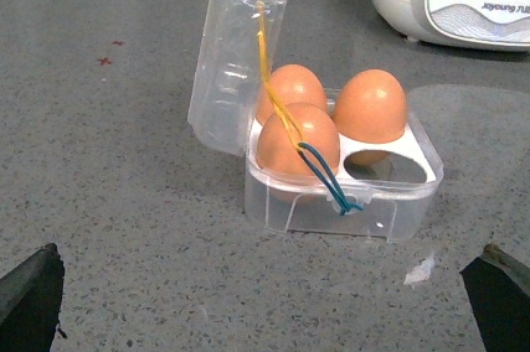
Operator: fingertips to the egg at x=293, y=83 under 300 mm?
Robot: Yes.
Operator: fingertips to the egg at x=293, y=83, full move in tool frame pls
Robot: 32 mm right / 31 mm down / 178 mm forward.
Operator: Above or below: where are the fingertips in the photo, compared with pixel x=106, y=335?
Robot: Above.
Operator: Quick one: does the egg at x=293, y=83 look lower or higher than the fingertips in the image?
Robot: Higher.
